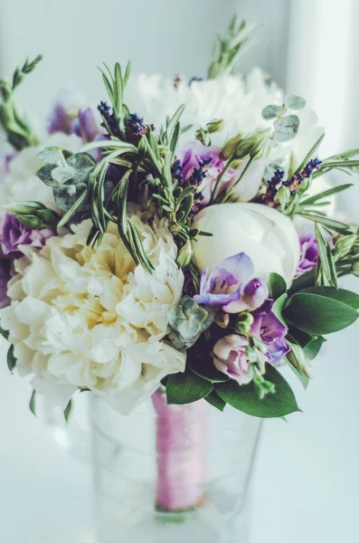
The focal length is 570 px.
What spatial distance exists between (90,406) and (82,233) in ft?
0.72

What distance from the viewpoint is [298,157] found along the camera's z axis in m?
0.46

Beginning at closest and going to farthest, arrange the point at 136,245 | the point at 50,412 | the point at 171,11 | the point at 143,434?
the point at 136,245 < the point at 143,434 < the point at 50,412 < the point at 171,11

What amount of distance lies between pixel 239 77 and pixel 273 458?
0.46 metres

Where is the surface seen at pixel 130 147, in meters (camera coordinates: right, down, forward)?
(-0.03, -0.08, 0.38)

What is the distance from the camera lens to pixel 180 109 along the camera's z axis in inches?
14.9

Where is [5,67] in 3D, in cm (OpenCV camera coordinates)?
(-45, -53, 148)

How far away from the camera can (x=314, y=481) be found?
679 millimetres

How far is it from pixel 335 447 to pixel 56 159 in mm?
534

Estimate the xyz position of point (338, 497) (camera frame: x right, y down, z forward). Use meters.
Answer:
(0.18, 0.26, 0.65)

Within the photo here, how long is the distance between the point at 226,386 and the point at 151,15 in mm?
1068

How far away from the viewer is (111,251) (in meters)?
0.41

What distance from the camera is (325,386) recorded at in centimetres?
82

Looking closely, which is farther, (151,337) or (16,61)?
(16,61)

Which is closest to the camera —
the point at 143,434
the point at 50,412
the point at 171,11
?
the point at 143,434

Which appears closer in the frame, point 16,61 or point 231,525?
point 231,525

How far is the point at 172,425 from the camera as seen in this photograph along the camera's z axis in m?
0.52

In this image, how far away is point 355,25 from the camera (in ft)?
2.86

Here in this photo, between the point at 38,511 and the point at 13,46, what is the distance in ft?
3.80

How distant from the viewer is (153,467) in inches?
21.5

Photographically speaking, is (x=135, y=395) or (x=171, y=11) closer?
(x=135, y=395)

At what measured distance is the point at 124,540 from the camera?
60cm

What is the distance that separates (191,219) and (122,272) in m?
0.06
